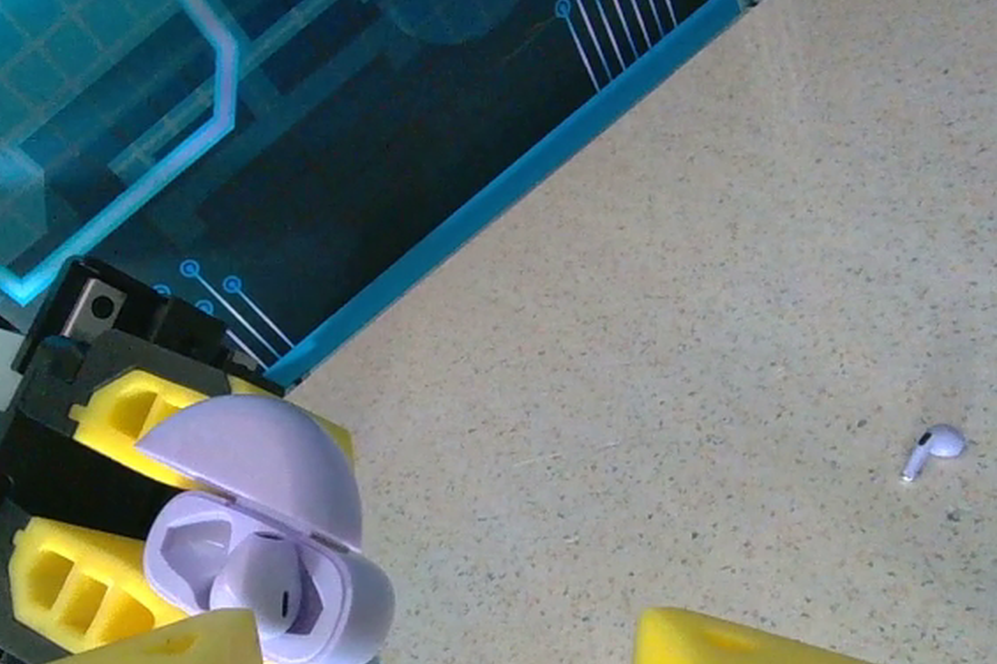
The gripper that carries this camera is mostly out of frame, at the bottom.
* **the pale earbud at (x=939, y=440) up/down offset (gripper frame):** 3.8 inches down
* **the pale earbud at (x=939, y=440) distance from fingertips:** 13.2 inches
